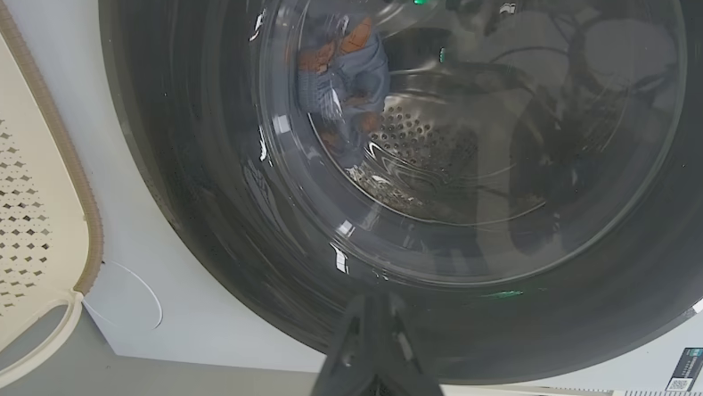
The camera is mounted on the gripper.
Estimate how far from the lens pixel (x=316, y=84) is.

roughly 37.3 centimetres

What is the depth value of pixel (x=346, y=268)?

roughly 37.7 centimetres

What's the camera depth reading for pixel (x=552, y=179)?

roughly 33.1 centimetres

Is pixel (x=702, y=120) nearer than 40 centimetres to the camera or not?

yep

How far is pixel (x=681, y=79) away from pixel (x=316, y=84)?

roughly 26.0 centimetres

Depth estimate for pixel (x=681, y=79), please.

roughly 25.2 centimetres

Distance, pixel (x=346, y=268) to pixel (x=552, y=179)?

roughly 18.4 centimetres

